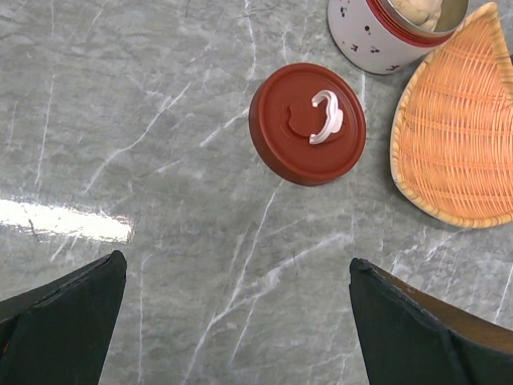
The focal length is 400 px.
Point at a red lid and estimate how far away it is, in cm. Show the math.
Pixel: (283, 115)
Endpoints: (265, 82), (351, 168)
Apparent size = sqrt((351 - 265)^2 + (168 - 82)^2) = 122 px
True size ≈ 11.1 cm
Distance from the camera = focal length * true size / apparent size = 400 * 11.1 / 122 = 36.4 cm
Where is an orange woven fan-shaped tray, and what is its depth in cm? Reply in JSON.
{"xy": [469, 159], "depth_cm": 44.1}
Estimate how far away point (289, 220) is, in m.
0.362
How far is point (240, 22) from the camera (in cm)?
37.3
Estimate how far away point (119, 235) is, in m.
0.310
